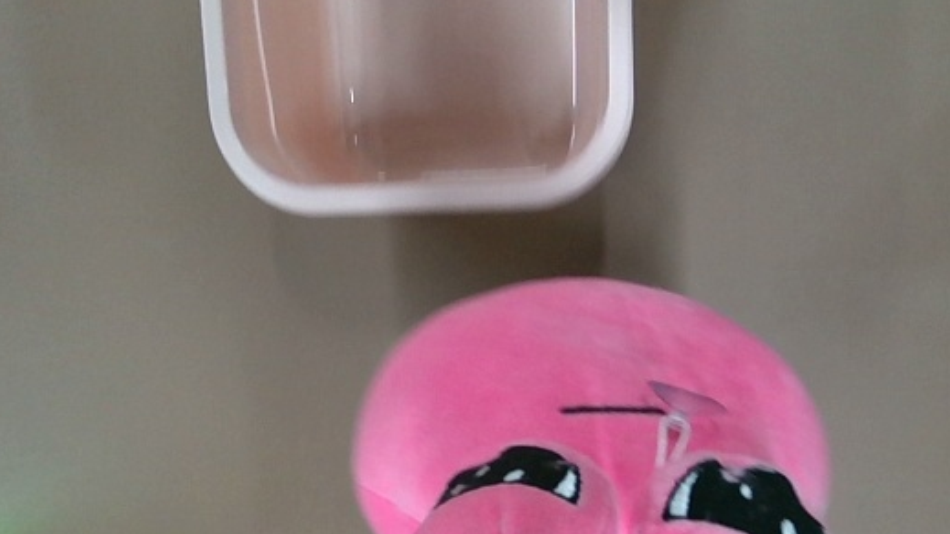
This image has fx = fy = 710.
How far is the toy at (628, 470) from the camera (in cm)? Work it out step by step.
True span ≈ 14.6 cm
Endpoints: (353, 450), (828, 485)
Apparent span = sqrt((828 - 353)^2 + (485 - 450)^2) = 476 px
Distance = focal length * true span / apparent span = 710 * 14.6 / 476 = 21.8 cm
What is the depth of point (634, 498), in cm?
18.3
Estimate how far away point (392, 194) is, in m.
0.390
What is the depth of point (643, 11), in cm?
51.2
